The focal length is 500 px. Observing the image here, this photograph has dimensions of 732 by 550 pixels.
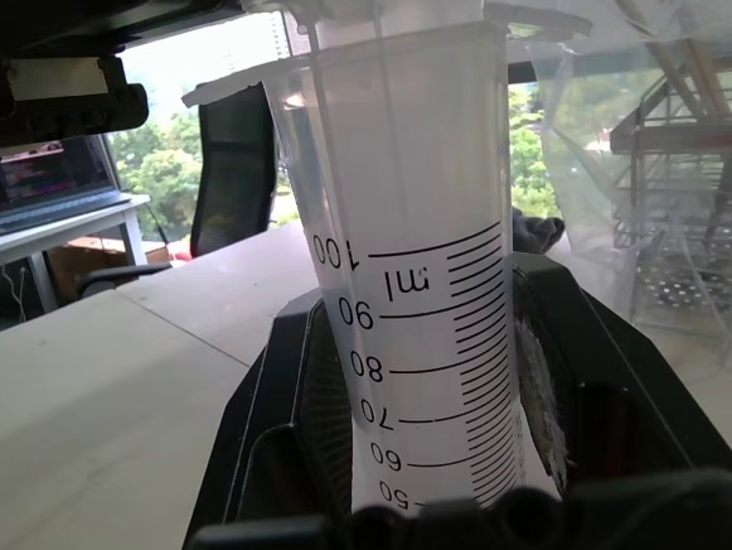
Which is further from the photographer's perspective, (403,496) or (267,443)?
(403,496)

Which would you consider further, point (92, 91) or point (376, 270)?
point (92, 91)

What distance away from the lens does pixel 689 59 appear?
0.246m

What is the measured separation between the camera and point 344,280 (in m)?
0.083

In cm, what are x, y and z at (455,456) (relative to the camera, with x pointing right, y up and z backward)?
(1.6, -3.3, -9.1)

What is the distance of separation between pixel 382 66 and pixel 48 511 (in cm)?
27.4

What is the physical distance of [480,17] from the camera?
0.245 ft

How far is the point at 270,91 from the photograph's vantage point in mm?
78

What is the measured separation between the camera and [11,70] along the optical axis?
88mm

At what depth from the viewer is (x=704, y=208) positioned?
0.883 ft

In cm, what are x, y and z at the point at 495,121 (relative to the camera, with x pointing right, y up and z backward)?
(2.0, 2.4, -7.8)

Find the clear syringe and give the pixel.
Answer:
[420, 285]

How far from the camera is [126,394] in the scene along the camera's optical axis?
0.335m

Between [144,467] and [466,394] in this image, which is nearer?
[466,394]

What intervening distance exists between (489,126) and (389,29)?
0.069ft

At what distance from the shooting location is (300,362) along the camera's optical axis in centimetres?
7.4

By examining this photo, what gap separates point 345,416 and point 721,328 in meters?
0.316

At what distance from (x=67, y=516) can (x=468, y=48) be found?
0.893 ft
